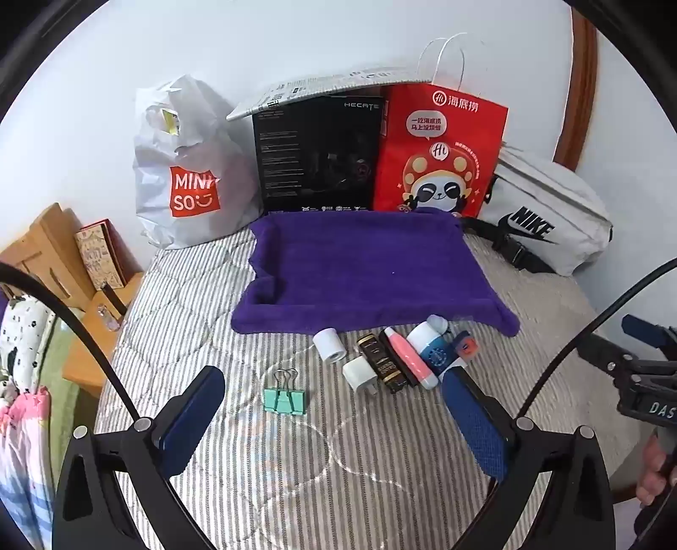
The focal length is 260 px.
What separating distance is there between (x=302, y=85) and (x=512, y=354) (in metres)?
0.51

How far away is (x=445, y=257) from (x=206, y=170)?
1.332 ft

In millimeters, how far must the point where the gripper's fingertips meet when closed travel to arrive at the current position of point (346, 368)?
142

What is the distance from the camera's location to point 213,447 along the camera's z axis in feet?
0.72

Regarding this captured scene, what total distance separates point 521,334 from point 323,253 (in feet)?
1.12

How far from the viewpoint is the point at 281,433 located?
23.7 centimetres

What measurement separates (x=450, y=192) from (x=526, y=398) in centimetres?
37.8

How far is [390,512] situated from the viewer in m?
0.18

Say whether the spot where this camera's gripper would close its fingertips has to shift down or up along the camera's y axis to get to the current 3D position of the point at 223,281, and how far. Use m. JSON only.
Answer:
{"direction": "up", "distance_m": 0.053}

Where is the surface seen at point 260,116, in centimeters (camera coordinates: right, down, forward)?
(-11.6, -27.7, 32.8)

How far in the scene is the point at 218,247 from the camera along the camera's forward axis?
1.412ft

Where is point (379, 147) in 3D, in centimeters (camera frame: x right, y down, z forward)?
(7.8, -24.8, 38.6)

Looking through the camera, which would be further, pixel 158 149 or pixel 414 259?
pixel 414 259

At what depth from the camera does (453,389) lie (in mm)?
97

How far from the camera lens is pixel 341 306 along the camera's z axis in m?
0.30

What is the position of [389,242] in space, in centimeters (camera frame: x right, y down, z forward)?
(9.6, -8.8, 43.4)

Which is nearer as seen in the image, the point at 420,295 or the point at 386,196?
the point at 420,295

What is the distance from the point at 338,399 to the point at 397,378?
2.71 inches

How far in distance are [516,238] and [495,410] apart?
0.51m

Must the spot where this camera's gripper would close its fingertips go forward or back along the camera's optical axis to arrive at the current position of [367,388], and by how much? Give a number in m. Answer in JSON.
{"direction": "forward", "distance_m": 0.142}

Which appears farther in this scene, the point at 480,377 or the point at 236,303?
the point at 236,303

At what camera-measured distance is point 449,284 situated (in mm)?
372

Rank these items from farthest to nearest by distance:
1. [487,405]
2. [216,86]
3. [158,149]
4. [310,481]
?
[216,86] → [158,149] → [310,481] → [487,405]

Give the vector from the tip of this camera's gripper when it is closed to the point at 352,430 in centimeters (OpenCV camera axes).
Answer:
(2.0, 10.7, 11.0)

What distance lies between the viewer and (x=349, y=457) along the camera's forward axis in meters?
0.22

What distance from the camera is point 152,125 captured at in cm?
22.5

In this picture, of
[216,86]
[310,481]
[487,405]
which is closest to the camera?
[487,405]
